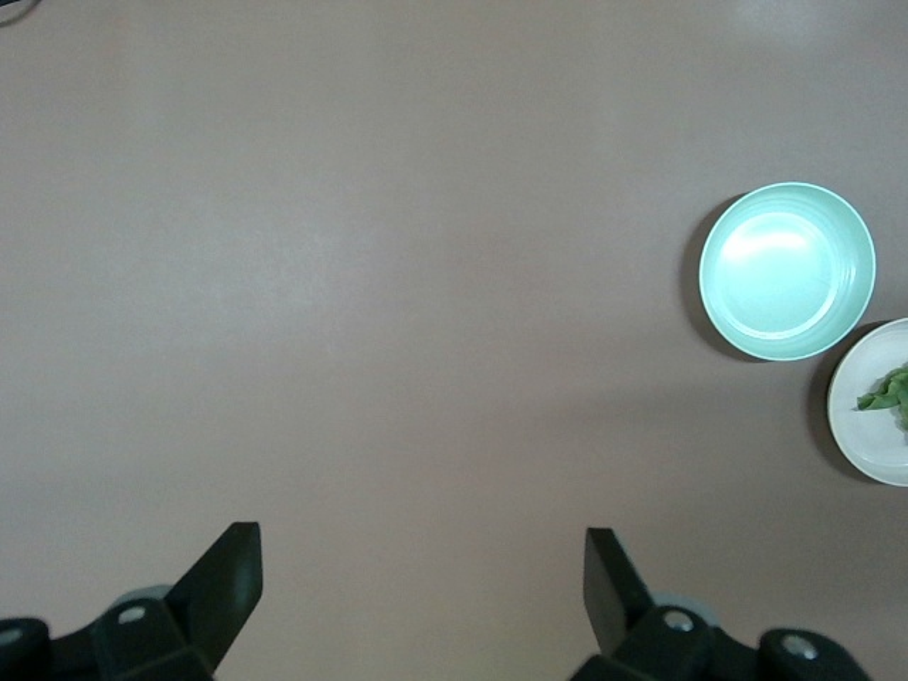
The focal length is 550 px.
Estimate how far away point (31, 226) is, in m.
0.629
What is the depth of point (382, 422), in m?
0.651
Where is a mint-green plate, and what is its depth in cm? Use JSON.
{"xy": [786, 261], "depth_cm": 62.5}
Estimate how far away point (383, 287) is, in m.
0.635
